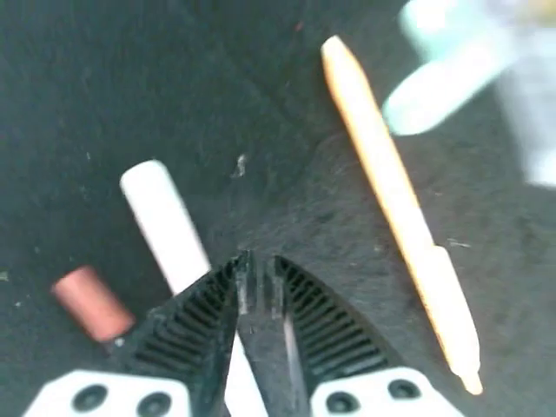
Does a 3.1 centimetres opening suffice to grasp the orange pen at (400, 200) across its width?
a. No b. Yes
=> b. Yes
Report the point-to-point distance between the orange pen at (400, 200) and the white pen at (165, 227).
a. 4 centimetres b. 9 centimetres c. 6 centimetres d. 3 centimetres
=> b. 9 centimetres
